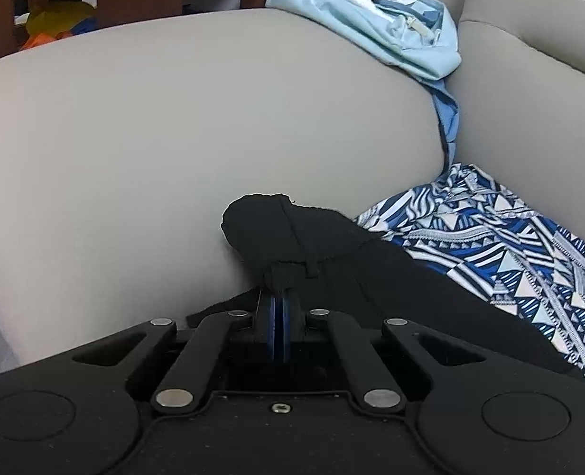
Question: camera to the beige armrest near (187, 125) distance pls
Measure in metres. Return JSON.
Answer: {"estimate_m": 0.248}

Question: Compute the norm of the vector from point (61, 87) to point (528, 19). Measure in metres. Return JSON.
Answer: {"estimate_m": 0.613}

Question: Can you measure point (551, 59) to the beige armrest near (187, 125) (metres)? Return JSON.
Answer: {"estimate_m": 0.523}

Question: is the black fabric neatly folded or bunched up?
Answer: it's bunched up, with its top end slumped against the sofa.

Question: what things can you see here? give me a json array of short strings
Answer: ["beige sofa", "black fabric", "blue and white patterned cloth", "light blue cloth", "black gripper"]

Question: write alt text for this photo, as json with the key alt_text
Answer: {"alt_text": "a black gripper in front of a piece of black fabric on a beige sofa, with blue and white patterned cloth behind it"}

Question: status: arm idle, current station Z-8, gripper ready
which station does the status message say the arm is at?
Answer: station Z-8

